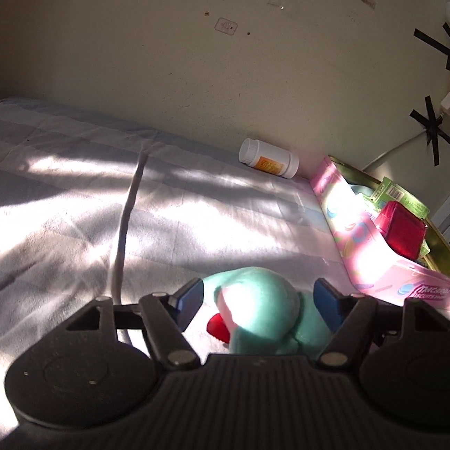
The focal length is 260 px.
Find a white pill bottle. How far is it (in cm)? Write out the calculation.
Pixel: (269, 162)
Edge pixels: (240, 148), (297, 169)
Size in pixels = sqrt((297 - 240)**2 + (169 - 148)**2) = 61 px
Real size ~ 11.1 cm
Distance from the camera = focal length * real size / size in pixels = 260 * 11.1 / 61 = 47.3 cm
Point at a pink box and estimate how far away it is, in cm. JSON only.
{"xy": [364, 242], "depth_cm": 31.6}
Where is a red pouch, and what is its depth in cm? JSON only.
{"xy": [404, 235], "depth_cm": 37.7}
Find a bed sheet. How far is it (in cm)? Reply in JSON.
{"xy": [73, 207], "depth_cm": 21.1}
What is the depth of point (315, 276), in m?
0.295
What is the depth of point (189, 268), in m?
0.228
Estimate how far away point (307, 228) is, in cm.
37.2
